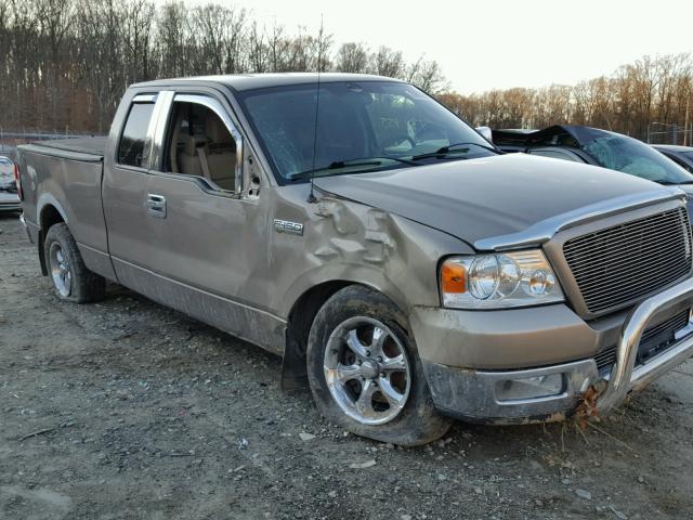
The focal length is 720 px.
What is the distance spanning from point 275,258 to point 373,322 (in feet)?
2.51

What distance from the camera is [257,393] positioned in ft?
14.5

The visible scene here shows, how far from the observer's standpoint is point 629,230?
135 inches

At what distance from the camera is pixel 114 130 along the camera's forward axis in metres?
5.60

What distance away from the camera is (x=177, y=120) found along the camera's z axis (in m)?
4.95

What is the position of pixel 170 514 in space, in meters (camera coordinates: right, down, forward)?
(-0.76, 1.09, 3.08)

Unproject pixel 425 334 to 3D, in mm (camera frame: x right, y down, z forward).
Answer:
(349, 330, 3188)

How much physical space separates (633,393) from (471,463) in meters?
0.84

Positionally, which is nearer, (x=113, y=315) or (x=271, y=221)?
(x=271, y=221)

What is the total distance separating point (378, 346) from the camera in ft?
11.7

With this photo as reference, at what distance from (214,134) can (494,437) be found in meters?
2.64

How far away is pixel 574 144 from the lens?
8391mm

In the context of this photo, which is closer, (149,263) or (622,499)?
(622,499)

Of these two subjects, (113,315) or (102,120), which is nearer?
(113,315)

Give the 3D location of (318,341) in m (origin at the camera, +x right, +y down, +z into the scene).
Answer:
(-0.15, 0.43, 3.79)

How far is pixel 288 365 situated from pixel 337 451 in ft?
2.04

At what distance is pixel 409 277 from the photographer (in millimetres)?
3240

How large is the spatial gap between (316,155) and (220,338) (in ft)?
6.45

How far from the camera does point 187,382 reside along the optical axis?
4629mm

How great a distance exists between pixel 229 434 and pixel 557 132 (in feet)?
20.4

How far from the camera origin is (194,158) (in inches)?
196

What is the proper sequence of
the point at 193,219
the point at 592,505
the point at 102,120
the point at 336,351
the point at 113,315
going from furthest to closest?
1. the point at 102,120
2. the point at 113,315
3. the point at 193,219
4. the point at 336,351
5. the point at 592,505

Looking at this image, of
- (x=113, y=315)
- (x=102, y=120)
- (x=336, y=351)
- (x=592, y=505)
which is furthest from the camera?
(x=102, y=120)
